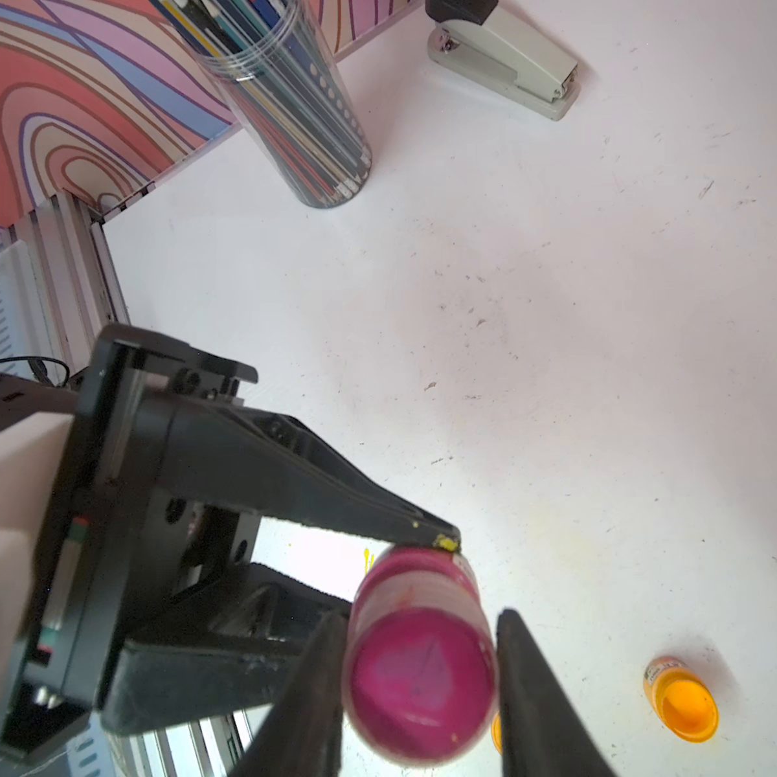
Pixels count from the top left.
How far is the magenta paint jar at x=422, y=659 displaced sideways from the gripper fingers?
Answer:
left by 0.1 cm
